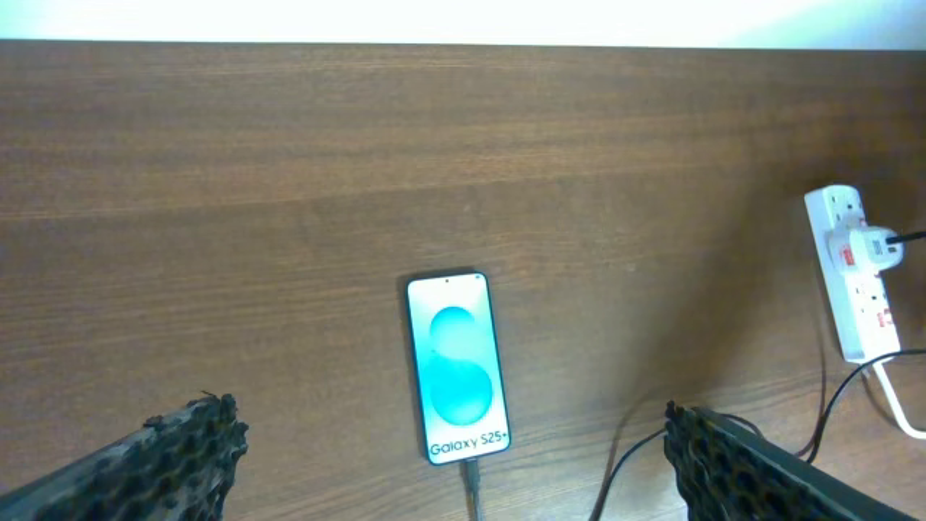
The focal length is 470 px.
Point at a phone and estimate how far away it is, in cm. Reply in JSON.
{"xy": [455, 346], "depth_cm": 41.2}
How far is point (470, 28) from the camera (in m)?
0.46
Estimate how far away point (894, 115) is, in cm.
64.5
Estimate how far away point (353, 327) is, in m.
0.40
